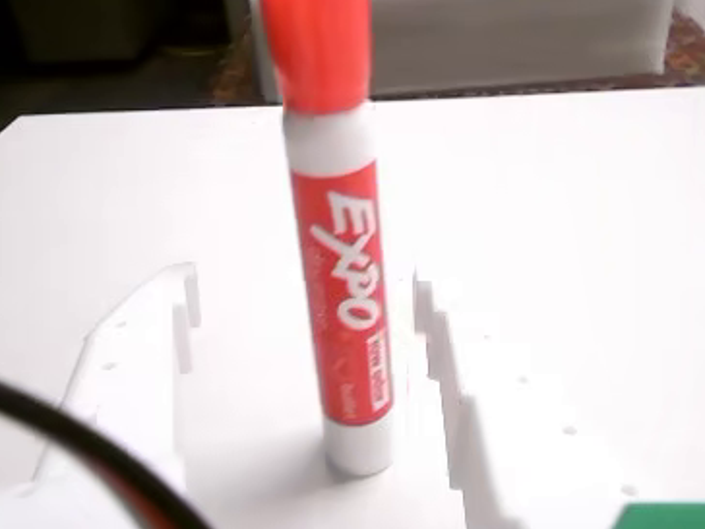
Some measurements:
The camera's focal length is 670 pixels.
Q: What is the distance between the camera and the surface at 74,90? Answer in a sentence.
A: That's 222.6 centimeters.
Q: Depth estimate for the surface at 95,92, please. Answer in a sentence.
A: The camera is 219.3 centimeters from the surface at 95,92.
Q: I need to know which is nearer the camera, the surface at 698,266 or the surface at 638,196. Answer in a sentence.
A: It's the surface at 698,266.
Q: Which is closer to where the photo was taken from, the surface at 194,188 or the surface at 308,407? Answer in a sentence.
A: The nearer one is the surface at 308,407.
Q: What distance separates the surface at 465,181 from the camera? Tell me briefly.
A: Depth: 25.1 centimeters.
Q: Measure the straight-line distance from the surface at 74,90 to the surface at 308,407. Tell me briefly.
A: Around 232.7 centimeters, point to point.
